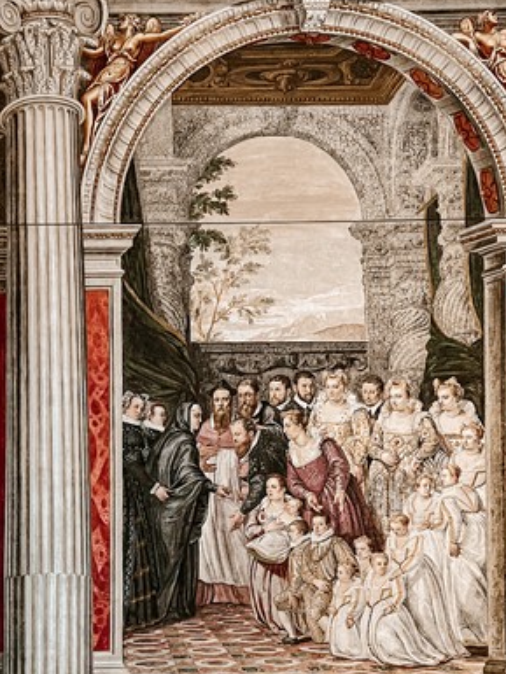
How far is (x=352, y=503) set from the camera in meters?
3.89

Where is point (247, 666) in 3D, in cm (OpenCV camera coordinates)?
(-2, 129, 384)

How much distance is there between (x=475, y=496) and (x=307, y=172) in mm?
1449

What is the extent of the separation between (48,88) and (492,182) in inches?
70.8

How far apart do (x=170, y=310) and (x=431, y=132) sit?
1263 millimetres

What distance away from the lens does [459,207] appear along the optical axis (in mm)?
3939

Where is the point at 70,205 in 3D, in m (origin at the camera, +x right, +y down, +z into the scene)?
(-0.71, -0.51, 3.95)

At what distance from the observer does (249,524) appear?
3.89 meters

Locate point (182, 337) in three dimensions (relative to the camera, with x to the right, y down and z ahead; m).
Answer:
(-0.28, 0.00, 3.93)

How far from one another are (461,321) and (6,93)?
2.01 m

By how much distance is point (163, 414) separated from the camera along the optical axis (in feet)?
12.9

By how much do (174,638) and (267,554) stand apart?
490mm

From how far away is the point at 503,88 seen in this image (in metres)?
3.95

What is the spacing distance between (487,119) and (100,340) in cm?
177

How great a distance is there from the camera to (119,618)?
388cm

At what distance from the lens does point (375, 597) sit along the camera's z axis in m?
3.86

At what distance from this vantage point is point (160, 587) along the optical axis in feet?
12.7

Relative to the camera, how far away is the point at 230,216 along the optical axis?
3.96 m
